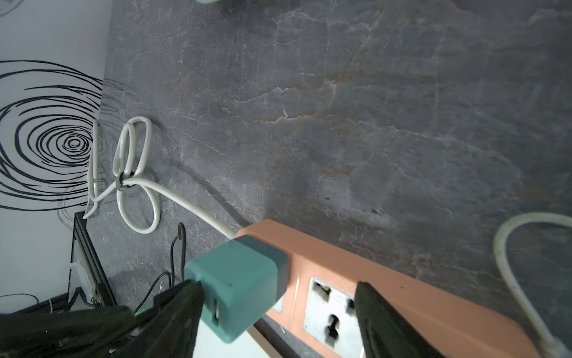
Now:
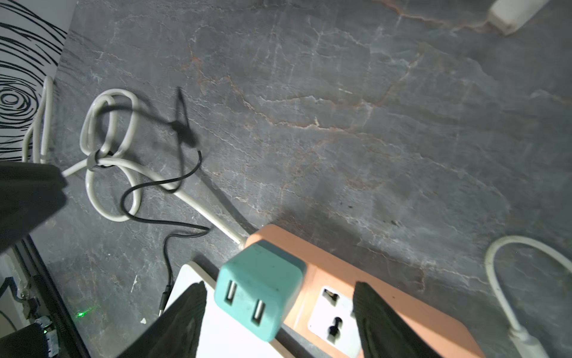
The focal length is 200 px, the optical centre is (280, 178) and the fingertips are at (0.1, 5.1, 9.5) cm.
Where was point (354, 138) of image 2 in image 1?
[322, 122]
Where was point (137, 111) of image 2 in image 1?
[149, 134]
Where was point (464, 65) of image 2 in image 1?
[433, 8]
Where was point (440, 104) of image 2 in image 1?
[410, 62]
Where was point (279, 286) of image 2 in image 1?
[233, 281]
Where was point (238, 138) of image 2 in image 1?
[222, 144]
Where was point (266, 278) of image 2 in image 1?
[224, 274]
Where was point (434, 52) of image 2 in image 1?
[395, 4]
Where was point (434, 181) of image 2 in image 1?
[415, 156]
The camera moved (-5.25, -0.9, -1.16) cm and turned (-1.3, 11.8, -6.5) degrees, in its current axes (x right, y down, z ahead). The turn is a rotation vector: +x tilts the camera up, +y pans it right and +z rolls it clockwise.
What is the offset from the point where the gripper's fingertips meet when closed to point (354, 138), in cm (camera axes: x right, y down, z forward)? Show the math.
In image 1: (322, 122)
Lens distortion: small
Corrected for the turn = (322, 122) rotated by (1.3, -11.8, 6.5) degrees = (287, 121)
Shift in x = 287 − 354 = -67 px
Pixels from centre = 287 − 280 = 7 px
Depth = (focal length × move right − pixels from centre × move ahead) ÷ shift = (200 × (-5.25) − 7 × (-1.16)) ÷ (-67) = (-1050 − (-8.12)) ÷ (-67) = -1041.88 ÷ (-67) = 15.6 cm
Right of the camera ≈ 5.7 cm
Down from the camera ≈ -2.9 cm
Offset = (right, down, depth) − fingertips = (5.7, -2.9, 15.6) − (0.1, 5.1, 9.5) = (5.6, -8.0, 6.1) cm
Would closing now pinch that exact spot? no
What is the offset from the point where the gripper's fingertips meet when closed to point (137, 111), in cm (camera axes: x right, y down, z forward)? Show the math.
In image 1: (149, 134)
Lens distortion: small
Corrected for the turn = (149, 134) rotated by (1.3, -11.8, 6.5) degrees = (86, 101)
Shift in x = 86 − 137 = -51 px
Pixels from centre = 86 − 280 = -194 px
Depth = (focal length × move right − pixels from centre × move ahead) ÷ shift = (200 × (-5.25) − (-194) × (-1.16)) ÷ (-51) = (-1050 − 225.04) ÷ (-51) = -1275.04 ÷ (-51) = 25.0 cm
Right of the camera ≈ -17.9 cm
Down from the camera ≈ -7.8 cm
Offset = (right, down, depth) − fingertips = (-17.9, -7.8, 25.0) − (0.1, 5.1, 9.5) = (-18.0, -12.9, 15.5) cm
Would closing now pinch that exact spot? no
